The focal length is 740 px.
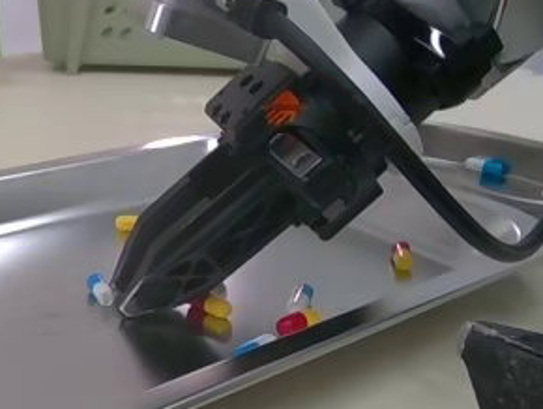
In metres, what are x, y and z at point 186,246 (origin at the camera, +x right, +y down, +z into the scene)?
(-0.029, 0.015, 0.258)

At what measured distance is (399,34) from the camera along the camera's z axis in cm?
27.0

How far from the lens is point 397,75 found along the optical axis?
0.873ft

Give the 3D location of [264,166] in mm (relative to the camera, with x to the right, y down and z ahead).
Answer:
(-2, -12, 247)

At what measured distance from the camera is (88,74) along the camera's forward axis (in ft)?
2.402

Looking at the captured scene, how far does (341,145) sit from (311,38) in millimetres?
38

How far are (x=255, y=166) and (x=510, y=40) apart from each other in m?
0.099

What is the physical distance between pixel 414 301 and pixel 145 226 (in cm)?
9.7

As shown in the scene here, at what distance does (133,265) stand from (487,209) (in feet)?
0.502

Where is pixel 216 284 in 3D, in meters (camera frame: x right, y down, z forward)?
(-0.020, 0.029, 0.270)

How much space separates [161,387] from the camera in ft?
0.628

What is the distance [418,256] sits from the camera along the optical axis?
1.090 ft

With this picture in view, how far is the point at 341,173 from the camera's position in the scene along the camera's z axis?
0.244 meters

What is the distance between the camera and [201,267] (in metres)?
0.264

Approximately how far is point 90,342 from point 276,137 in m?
0.093

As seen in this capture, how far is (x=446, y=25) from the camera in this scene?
264 millimetres

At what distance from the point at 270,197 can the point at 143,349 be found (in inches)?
2.65

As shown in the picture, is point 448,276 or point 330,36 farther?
point 448,276

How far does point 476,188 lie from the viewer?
0.445m
